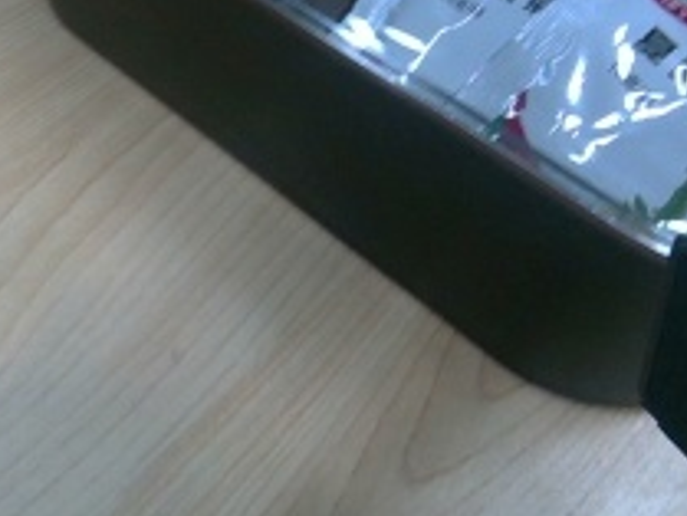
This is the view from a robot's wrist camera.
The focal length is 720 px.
pixel <521, 77>-pixel <307, 225> closer to camera ... pixel <521, 77>
camera depth of pixel <494, 396> ... 0.181 m
pixel <123, 159> depth ... 0.203 m
pixel <87, 366> depth ... 0.172 m
pixel <632, 474> range from camera ... 0.176 m
pixel <310, 21> depth value ... 0.150 m
